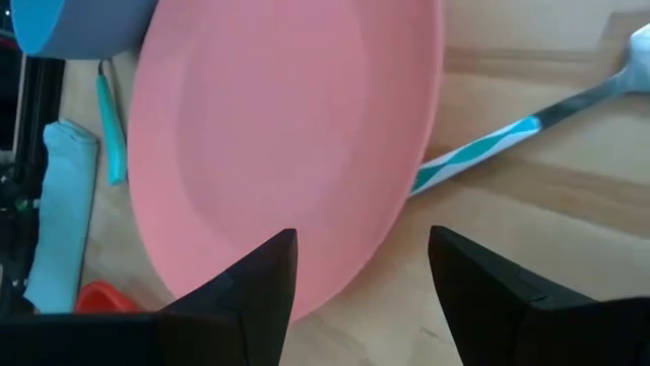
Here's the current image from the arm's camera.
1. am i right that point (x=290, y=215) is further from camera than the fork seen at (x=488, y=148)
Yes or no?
yes
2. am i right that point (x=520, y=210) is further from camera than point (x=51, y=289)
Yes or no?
no
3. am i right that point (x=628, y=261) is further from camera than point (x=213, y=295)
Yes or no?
yes
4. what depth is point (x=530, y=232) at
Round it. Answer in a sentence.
The distance from the camera to point (x=530, y=232) comes out to 12 centimeters.
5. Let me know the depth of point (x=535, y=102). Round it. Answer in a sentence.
Point (x=535, y=102) has a depth from the camera of 12 centimeters.
